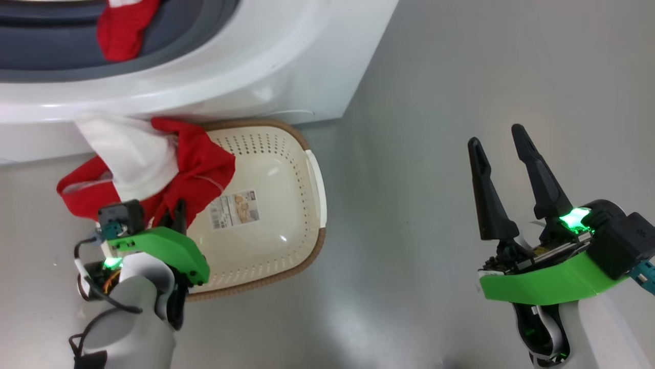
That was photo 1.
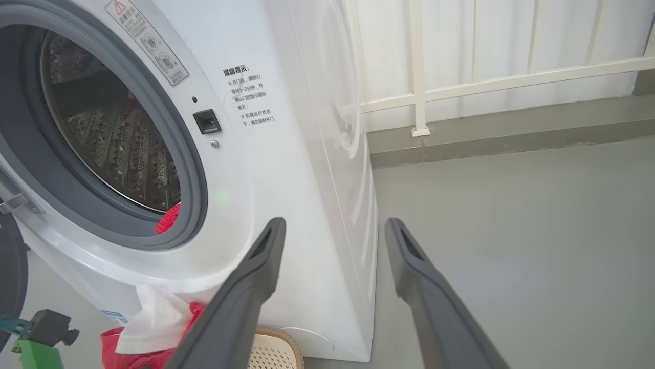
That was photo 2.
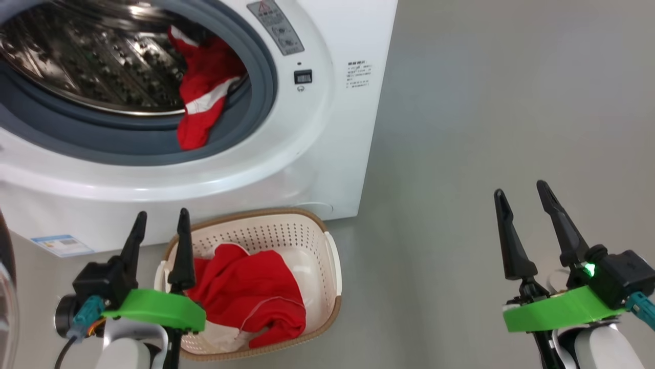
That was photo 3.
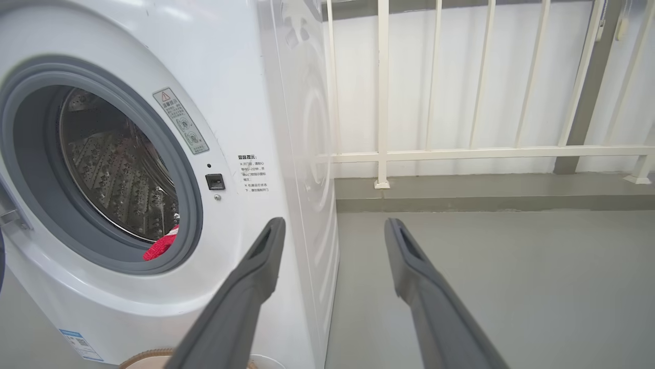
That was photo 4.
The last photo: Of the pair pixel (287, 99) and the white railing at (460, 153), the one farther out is the white railing at (460, 153).
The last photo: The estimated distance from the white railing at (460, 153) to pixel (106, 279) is 131 centimeters.
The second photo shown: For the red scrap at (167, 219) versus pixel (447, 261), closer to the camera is the red scrap at (167, 219).
